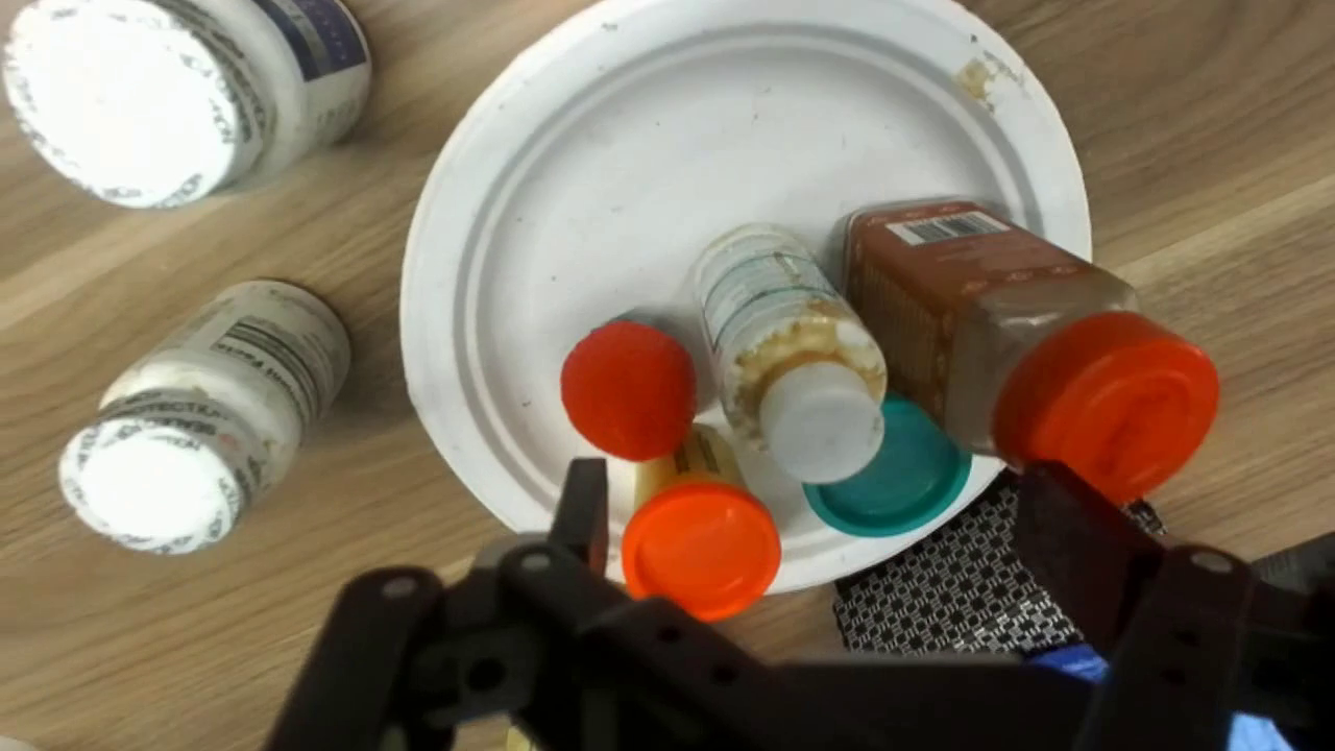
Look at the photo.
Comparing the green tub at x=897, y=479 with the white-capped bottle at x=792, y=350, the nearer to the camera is the white-capped bottle.
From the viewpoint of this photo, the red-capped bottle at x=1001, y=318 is 166 millimeters away.
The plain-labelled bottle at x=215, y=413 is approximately 45 millimeters in width.
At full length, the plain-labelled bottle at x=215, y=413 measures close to 87 millimeters.
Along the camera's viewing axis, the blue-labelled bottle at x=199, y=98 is 140 millimeters out.
